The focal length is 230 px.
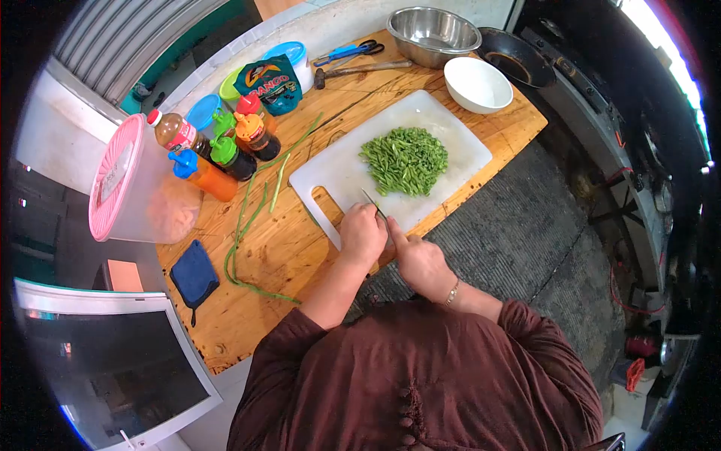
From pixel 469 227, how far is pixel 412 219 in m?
0.937

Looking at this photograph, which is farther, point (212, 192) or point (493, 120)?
point (493, 120)

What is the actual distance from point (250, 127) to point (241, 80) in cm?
11.8

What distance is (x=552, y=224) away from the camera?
47.50 inches

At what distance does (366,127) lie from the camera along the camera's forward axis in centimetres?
49.3

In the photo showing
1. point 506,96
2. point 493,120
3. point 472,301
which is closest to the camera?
point 472,301

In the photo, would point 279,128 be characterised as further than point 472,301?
Yes

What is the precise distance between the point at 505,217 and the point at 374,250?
121.7cm

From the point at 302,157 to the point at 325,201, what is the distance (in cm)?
12.2

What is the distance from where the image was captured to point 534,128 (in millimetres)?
473

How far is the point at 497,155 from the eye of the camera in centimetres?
46.1

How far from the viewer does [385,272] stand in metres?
0.517

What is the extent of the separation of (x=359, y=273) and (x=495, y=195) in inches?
48.97

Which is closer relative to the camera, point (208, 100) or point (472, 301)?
point (472, 301)

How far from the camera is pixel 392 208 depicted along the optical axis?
0.451m

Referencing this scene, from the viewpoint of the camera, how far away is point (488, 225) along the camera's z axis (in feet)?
4.025

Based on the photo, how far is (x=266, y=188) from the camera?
468 mm

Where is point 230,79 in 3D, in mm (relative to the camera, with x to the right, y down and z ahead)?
(-338, -355, 428)

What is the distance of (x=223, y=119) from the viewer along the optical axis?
402mm

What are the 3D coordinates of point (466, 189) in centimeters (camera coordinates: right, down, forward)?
(21.6, -6.8, 45.7)

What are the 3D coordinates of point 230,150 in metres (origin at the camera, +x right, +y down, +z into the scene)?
(-0.273, -0.143, 0.396)

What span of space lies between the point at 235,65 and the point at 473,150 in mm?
631

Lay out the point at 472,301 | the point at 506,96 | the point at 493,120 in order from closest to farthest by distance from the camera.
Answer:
1. the point at 472,301
2. the point at 506,96
3. the point at 493,120
